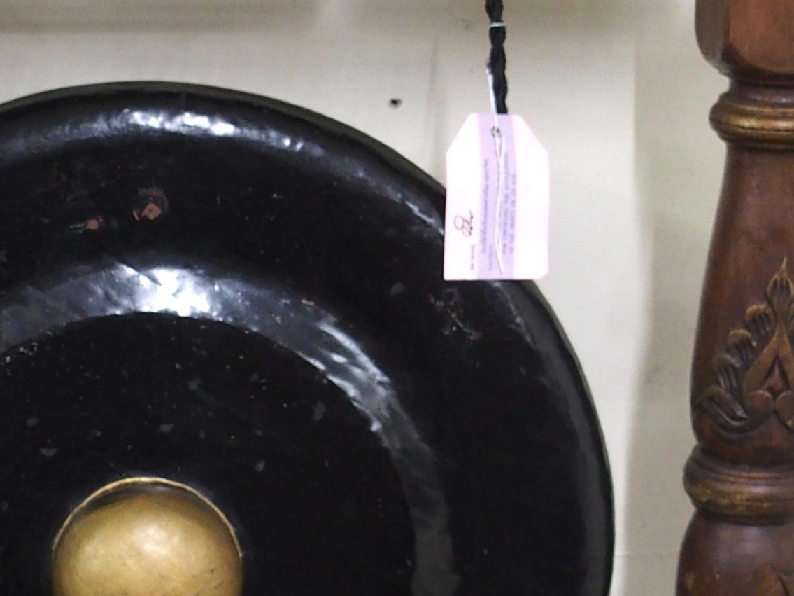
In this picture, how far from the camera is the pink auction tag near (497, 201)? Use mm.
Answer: Roughly 1823 mm.
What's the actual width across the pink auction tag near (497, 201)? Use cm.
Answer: 6.5 cm
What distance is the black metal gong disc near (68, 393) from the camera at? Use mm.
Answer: It's about 1857 mm away.
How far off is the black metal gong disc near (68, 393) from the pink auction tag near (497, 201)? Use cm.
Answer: Roughly 29.4 cm in a straight line.
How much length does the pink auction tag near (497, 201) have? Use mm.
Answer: Roughly 104 mm at its longest.
